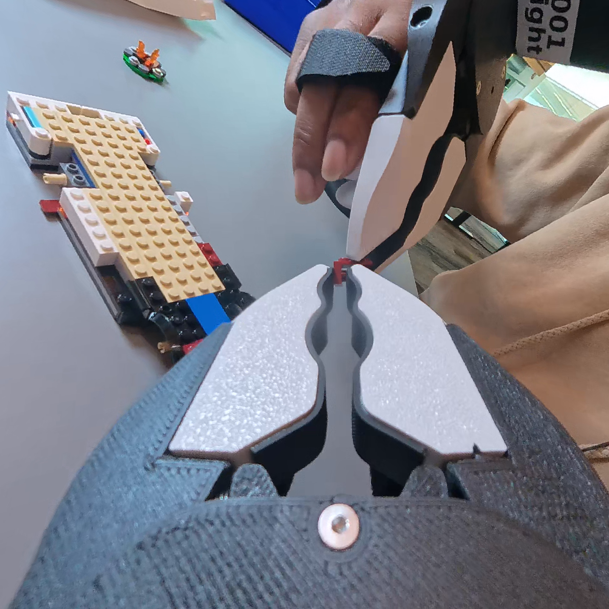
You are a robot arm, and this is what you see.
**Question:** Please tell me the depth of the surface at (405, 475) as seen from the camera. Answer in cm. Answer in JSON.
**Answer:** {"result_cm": 6.9}

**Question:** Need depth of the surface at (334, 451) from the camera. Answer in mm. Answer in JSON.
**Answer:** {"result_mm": 196}

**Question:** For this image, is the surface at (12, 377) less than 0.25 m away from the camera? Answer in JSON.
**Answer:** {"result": true}

